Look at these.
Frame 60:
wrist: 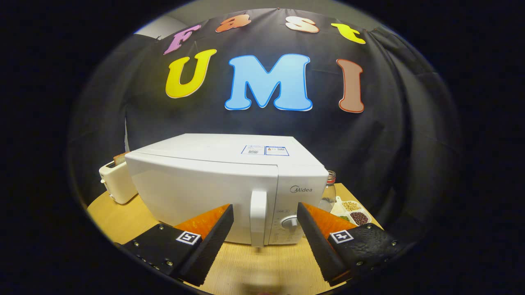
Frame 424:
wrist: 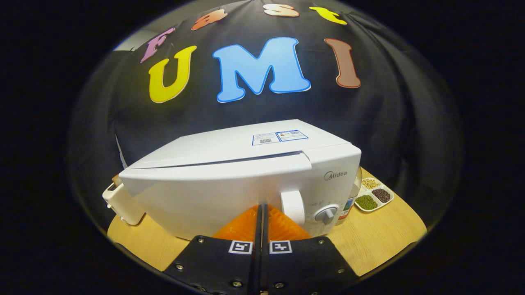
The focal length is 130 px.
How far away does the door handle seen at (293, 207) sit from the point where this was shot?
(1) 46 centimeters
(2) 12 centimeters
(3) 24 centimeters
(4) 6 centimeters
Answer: 2
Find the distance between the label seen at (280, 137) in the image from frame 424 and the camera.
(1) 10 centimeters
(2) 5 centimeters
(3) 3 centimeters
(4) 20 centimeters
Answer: 4
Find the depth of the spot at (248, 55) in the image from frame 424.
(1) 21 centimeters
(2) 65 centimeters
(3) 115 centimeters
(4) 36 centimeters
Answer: 4
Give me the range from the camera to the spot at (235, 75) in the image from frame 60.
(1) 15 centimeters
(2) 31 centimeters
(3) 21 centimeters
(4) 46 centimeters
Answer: 4
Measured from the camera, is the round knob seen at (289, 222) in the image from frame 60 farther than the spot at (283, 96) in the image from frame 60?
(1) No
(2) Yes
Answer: 1
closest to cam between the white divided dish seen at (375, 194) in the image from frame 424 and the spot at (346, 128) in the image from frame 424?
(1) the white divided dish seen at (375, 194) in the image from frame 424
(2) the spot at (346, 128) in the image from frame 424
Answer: 1
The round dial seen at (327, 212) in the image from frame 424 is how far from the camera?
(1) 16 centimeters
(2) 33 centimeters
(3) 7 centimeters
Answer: 1
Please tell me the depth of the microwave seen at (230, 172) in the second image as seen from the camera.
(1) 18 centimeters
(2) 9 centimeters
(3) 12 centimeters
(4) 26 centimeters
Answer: 3
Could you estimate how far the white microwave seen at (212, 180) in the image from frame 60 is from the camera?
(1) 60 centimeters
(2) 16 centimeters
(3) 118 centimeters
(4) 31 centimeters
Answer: 2
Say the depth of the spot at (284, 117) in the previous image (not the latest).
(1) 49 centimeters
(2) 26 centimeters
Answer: 1
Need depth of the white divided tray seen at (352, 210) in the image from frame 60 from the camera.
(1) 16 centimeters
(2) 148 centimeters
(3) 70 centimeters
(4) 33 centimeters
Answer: 4
